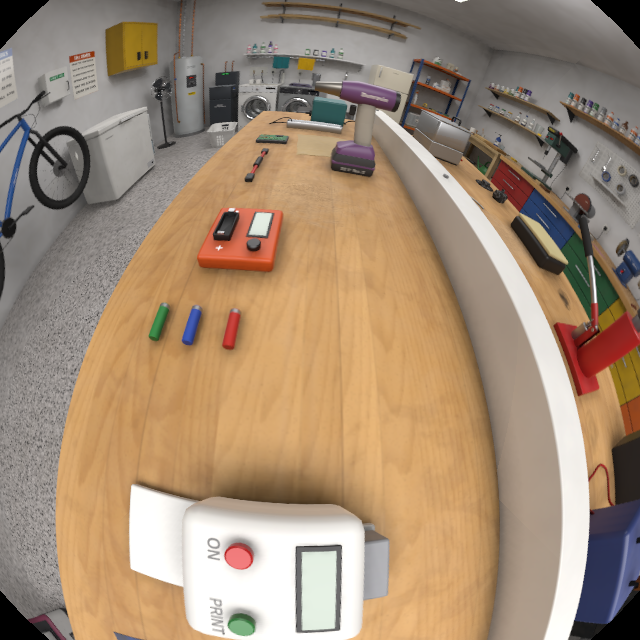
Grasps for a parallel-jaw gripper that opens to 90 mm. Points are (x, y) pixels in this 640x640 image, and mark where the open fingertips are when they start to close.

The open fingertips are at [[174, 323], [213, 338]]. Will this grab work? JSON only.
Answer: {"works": true}

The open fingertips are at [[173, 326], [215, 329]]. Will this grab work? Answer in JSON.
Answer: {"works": true}

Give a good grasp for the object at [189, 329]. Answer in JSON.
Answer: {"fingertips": [[182, 325], [206, 329]]}

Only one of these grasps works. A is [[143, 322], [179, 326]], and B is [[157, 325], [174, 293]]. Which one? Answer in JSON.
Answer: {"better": "A", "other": "finger_hits_object"}

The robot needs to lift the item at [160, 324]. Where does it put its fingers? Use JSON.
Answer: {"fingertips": [[149, 322], [173, 324]]}

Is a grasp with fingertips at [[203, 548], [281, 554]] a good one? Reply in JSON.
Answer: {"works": true}

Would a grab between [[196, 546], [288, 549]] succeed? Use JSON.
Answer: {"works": true}

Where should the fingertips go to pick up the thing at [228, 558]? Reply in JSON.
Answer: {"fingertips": [[214, 536], [269, 569]]}

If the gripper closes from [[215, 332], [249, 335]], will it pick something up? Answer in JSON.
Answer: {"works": true}

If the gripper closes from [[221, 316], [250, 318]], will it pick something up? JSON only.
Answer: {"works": true}

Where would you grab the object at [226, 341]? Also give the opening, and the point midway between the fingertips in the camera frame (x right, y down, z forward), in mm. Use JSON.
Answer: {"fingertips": [[218, 330], [247, 332]], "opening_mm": 35, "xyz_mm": [-100, 13, 279]}

